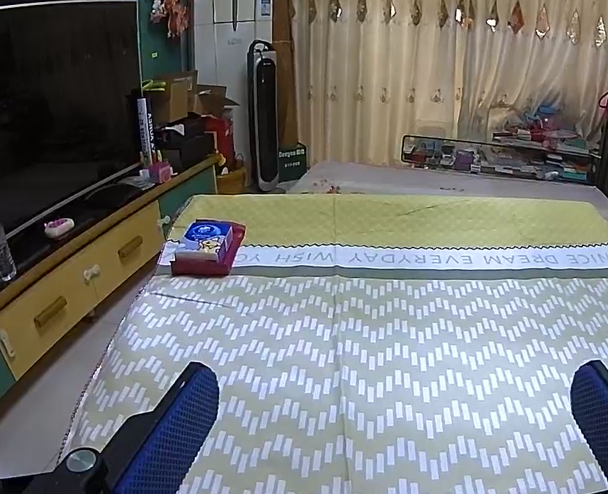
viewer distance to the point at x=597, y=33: 2.2 meters
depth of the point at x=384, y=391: 0.3 meters
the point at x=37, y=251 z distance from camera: 1.4 meters
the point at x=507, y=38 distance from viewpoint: 2.5 meters
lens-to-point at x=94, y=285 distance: 1.6 meters
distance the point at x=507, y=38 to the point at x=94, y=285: 2.9 meters
